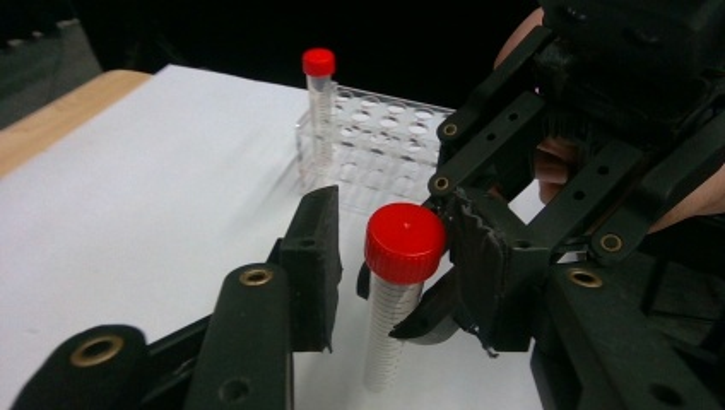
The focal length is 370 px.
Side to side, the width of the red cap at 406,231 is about 0.020 m.
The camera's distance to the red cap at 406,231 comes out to 0.098 m.
